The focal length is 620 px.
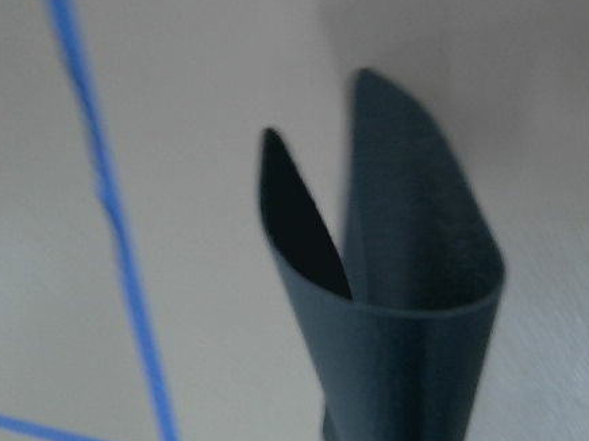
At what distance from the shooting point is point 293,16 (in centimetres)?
18.2

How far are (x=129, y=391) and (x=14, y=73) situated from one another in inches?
5.93

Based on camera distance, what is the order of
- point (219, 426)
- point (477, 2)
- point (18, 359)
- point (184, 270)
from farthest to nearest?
point (18, 359) > point (219, 426) > point (184, 270) > point (477, 2)

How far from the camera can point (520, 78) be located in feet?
0.54

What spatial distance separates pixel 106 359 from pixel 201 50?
0.534 ft

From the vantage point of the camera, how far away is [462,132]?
0.589 ft

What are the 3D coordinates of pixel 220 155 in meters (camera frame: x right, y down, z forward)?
(-0.025, -0.022, 0.215)

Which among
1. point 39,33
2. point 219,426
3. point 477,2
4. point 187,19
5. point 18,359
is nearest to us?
point 477,2

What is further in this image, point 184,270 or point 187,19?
point 184,270

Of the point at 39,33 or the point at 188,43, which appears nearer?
the point at 188,43

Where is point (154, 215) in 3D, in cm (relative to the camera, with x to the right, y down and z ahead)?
(-5.3, -0.2, 24.3)

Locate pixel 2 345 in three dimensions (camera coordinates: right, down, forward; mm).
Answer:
(-147, 64, 324)

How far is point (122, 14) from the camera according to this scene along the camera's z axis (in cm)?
20.7

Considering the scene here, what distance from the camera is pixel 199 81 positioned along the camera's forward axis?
206 mm

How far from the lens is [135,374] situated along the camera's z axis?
29.2cm

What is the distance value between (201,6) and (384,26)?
0.06 meters

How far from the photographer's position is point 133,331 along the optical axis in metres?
0.28

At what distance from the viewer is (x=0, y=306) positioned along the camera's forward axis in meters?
0.31

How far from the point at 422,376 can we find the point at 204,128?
13.5 centimetres

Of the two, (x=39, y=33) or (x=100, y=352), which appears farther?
(x=100, y=352)

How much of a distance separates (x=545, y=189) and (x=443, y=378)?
0.308 feet

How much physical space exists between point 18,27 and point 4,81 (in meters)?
0.02

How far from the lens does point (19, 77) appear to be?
23.5cm
